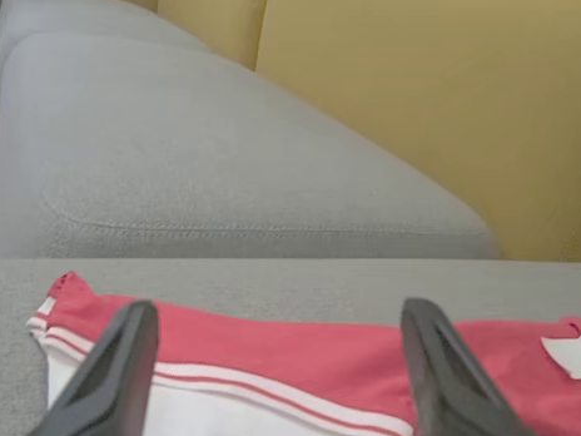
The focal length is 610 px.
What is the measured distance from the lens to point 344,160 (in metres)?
0.819

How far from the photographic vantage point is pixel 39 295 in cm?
33.5

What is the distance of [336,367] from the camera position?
0.276 meters

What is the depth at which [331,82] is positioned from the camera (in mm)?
1286

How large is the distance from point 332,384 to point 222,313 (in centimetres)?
10.1

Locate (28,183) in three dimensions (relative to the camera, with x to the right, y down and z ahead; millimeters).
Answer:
(-268, -35, 627)

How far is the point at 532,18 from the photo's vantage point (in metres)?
0.819

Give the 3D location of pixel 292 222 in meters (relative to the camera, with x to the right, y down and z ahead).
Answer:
(0.003, 0.006, 0.638)

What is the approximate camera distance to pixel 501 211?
82.2 cm

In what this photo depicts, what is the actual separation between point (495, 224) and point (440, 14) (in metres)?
0.364

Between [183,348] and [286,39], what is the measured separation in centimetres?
131.3

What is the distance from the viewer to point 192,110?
2.847 ft

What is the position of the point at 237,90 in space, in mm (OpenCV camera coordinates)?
(-95, -226, 1124)

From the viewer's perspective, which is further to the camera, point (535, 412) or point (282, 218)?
point (282, 218)

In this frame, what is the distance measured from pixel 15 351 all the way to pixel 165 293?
4.00 inches

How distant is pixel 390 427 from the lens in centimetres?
24.6

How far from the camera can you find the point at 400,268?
47.8cm

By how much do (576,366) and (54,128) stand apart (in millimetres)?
646

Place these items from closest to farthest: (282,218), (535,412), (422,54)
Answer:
1. (535,412)
2. (282,218)
3. (422,54)

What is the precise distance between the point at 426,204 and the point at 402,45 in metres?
0.415

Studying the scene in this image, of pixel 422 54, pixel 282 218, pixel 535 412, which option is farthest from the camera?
pixel 422 54

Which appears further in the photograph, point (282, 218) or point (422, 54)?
point (422, 54)

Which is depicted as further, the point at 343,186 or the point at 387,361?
the point at 343,186
